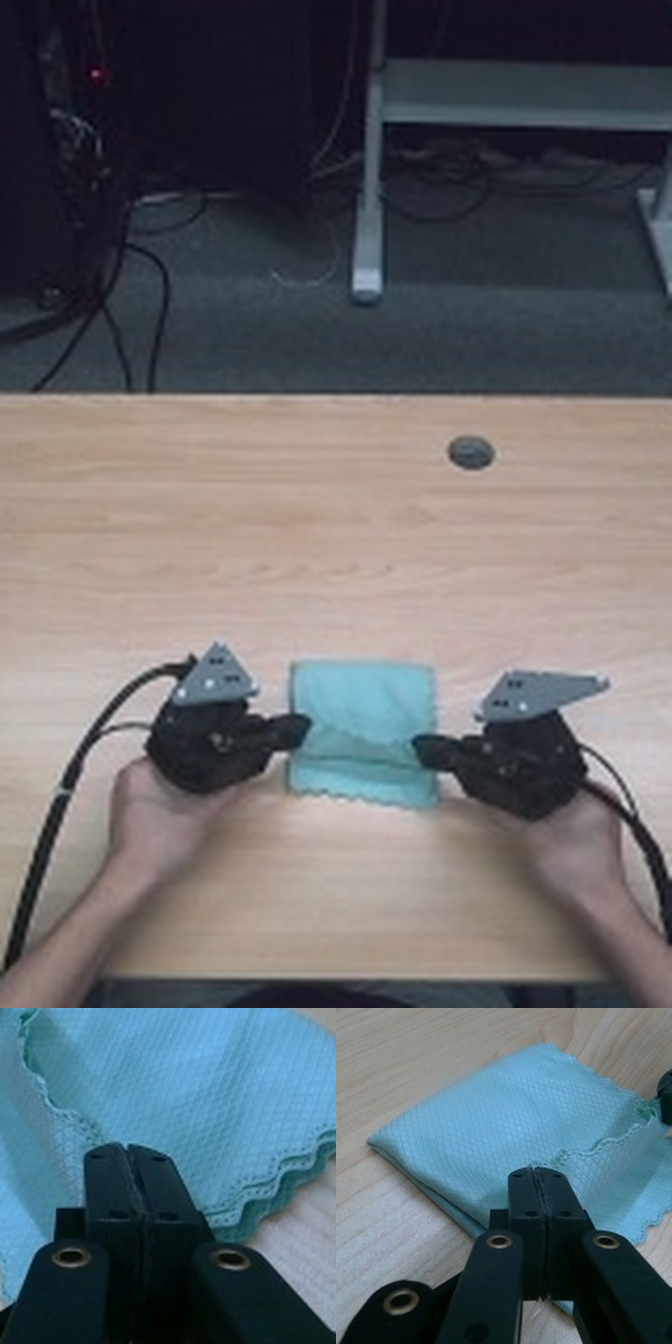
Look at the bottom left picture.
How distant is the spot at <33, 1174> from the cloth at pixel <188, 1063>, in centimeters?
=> 6.1
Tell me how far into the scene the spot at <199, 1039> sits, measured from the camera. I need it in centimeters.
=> 16.0
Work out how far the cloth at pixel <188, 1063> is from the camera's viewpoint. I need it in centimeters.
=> 15.3
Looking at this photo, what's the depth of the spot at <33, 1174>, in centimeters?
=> 13.6
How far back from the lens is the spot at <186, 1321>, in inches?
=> 3.2
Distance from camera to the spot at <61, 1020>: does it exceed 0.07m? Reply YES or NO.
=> YES
